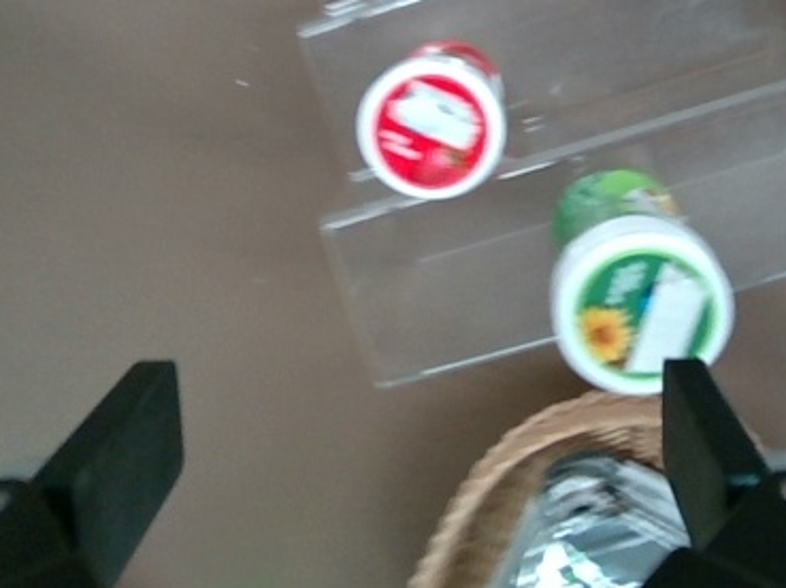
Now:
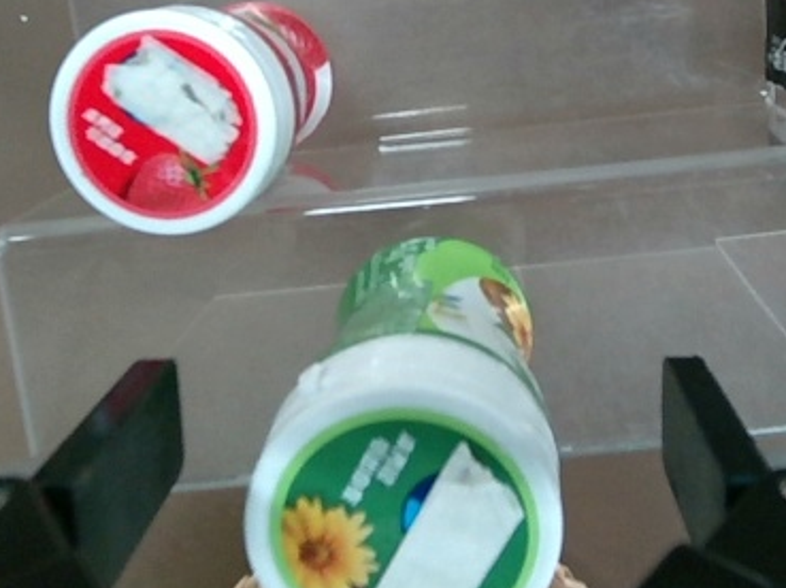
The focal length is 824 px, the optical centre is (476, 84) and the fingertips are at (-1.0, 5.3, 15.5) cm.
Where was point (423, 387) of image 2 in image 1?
[638, 237]
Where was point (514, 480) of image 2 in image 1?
[698, 276]
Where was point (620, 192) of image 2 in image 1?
[717, 119]
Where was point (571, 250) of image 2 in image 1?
[687, 166]
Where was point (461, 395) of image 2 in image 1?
[659, 237]
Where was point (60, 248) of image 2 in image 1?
[365, 227]
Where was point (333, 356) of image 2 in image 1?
[576, 239]
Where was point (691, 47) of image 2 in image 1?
[742, 12]
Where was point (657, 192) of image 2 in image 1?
[740, 115]
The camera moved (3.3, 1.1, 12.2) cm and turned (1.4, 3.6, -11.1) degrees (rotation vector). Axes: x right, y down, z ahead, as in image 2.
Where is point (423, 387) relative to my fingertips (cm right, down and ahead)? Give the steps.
In image 1: (638, 237)
Lens distortion: small
Without the rotation = (638, 237) rotated by (-1.4, -3.6, 11.1) degrees = (552, 280)
Shift in x = 552 − 423 = 129 px
Pixels from centre = 552 − 476 = 76 px
Depth = (focal length × move right − pixels from centre × move ahead) / shift = (824 × 3.3 − 76 × 12.2) / 129 = (2719.2 − 927.2) / 129 = 1792 / 129 = 13.9 cm
Right of the camera = (x − centre x) × depth / focal length = (423 − 476) × 13.9 / 824 = -0.9 cm
Down from the camera = (y − centre y) × depth / focal length = (387 − 84) × 13.9 / 824 = 5.1 cm
From the fingertips = (right, down, depth) − fingertips = (-0.9, 5.1, 13.9) − (-1.0, 5.3, 15.5) = (0.1, -0.2, -1.6) cm
Between the fingers? yes
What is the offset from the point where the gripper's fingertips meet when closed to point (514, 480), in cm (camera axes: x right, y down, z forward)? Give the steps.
In image 1: (698, 276)
Lens distortion: small
Without the rotation = (698, 276) rotated by (-1.4, -3.6, 11.1) degrees = (602, 329)
Shift in y = 329 − 480 = -151 px
Pixels from centre = 329 − 84 = 245 px
Depth = (focal length × move down − pixels from centre × move ahead) / shift = (824 × 1.1 − 245 × 12.2) / (-151) = (906.4 − 2989) / (-151) = -2082.6 / (-151) = 13.8 cm
Right of the camera = (x − centre x) × depth / focal length = (514 − 476) × 13.8 / 824 = 0.6 cm
Down from the camera = (y − centre y) × depth / focal length = (480 − 84) × 13.8 / 824 = 6.6 cm
From the fingertips = (right, down, depth) − fingertips = (0.6, 6.6, 13.8) − (-1.0, 5.3, 15.5) = (1.6, 1.3, -1.7) cm
Between the fingers? maybe
